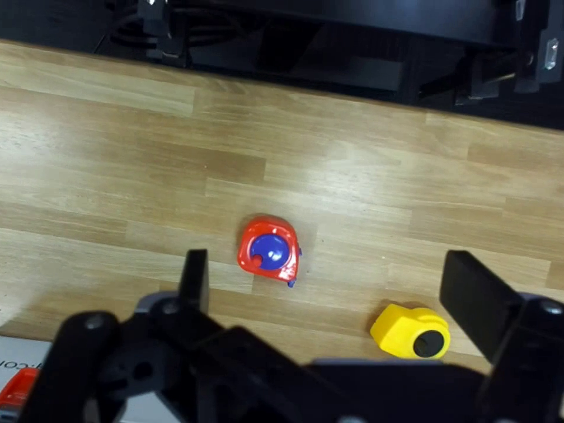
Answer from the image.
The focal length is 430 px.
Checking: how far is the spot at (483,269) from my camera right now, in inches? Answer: 5.6 in, roughly.
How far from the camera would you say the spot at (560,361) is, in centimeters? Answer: That's 9.3 cm.
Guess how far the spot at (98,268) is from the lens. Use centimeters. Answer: Estimated at 41.2 cm.
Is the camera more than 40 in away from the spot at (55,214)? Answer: no
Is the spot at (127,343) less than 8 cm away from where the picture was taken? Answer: no
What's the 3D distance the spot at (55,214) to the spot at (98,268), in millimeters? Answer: 66 mm
